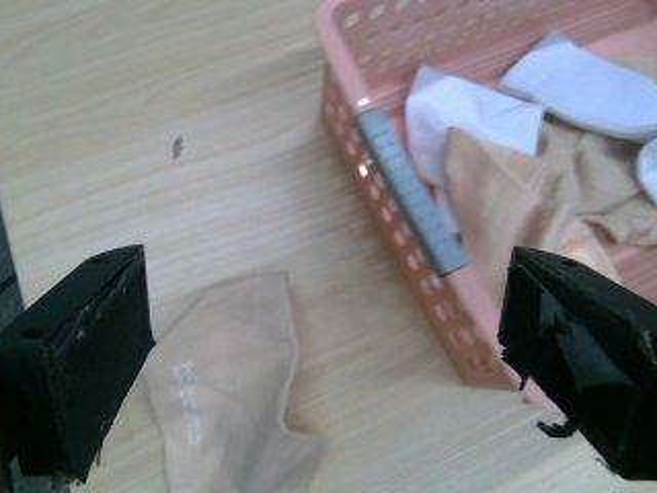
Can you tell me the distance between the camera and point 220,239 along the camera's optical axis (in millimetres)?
262

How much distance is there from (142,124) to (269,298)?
14.1 centimetres

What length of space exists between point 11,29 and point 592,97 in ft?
1.291

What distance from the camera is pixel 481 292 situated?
0.599 ft

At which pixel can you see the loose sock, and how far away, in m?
(226, 391), 0.237 m

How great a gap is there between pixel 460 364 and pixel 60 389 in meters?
0.219

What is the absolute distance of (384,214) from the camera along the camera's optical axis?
0.256 metres

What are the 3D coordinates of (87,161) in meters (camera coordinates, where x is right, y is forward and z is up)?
(-0.152, 0.266, 0.054)

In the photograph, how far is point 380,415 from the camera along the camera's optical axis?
24.4 centimetres

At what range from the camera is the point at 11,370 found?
5.8cm

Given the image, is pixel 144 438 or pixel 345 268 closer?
pixel 144 438

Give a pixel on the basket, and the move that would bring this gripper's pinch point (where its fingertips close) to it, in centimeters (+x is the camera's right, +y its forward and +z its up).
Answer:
(387, 220), offset (3.3, 14.4, 2.2)

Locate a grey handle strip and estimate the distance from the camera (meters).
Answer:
(411, 194), 0.192 meters

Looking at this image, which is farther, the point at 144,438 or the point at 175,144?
the point at 175,144

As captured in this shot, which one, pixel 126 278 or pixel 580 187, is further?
pixel 580 187

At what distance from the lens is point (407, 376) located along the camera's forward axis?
25.3 cm

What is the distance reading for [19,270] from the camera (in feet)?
0.791

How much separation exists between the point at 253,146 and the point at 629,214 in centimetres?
22.9

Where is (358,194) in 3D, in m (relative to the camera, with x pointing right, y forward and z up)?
(0.018, 0.283, 0.033)

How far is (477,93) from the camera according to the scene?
0.968 feet
